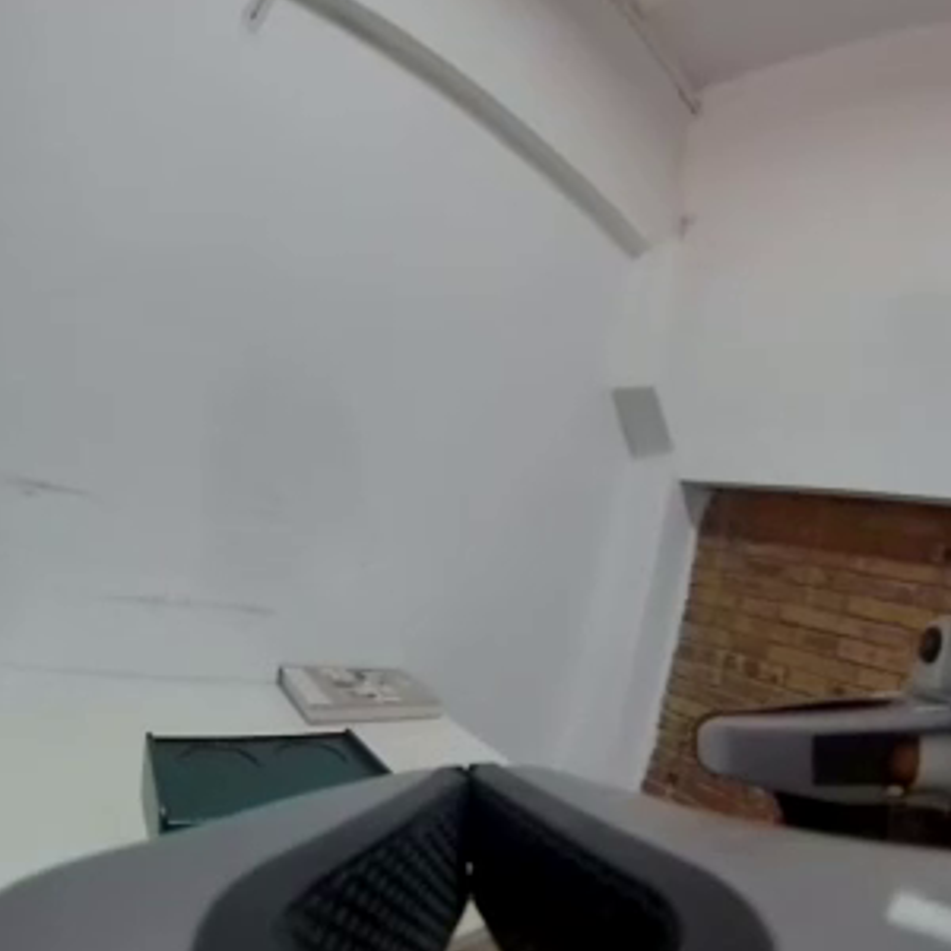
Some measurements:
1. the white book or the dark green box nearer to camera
dark green box
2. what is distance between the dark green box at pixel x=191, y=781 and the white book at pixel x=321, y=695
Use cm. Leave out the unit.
37.2
